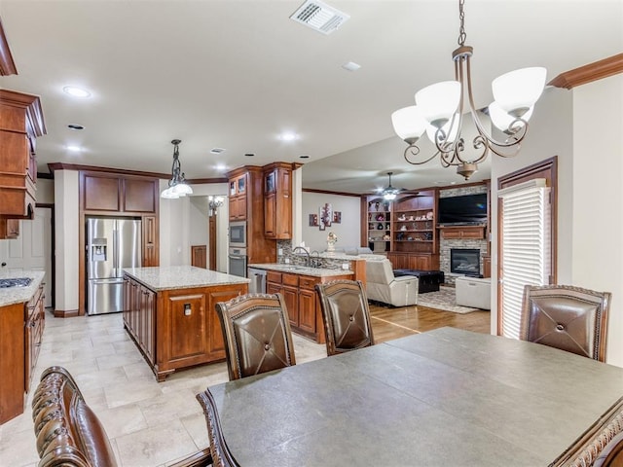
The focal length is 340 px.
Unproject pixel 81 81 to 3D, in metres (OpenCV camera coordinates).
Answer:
(-1.80, -1.19, 2.67)

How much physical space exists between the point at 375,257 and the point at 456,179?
3.22 meters

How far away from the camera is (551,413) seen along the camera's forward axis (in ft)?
4.00

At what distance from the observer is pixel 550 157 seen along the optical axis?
2.82 meters

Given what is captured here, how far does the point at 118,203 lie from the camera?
6152 mm

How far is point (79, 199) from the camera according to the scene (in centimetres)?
581

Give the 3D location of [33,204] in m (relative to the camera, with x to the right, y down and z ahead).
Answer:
(-2.84, -0.29, 3.48)

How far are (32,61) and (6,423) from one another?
8.56 ft

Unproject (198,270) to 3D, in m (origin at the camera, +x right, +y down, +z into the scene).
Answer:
(-1.51, 0.50, 4.52)

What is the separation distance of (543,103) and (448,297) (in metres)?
5.49

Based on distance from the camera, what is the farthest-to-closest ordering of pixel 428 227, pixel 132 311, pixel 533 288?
pixel 428 227 → pixel 132 311 → pixel 533 288

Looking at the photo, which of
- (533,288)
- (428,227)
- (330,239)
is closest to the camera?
(533,288)

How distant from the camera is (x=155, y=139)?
4.28 m

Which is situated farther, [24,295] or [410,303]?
[410,303]

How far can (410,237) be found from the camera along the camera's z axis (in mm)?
10625

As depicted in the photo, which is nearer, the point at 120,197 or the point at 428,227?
the point at 120,197

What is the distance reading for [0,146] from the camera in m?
2.78

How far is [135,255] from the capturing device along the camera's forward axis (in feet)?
20.5

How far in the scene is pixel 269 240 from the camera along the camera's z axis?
19.5ft

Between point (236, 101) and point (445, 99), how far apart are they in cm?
211

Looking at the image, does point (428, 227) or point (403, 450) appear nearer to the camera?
point (403, 450)

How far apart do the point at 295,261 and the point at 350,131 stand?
240 cm

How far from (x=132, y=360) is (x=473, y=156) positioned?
596 centimetres
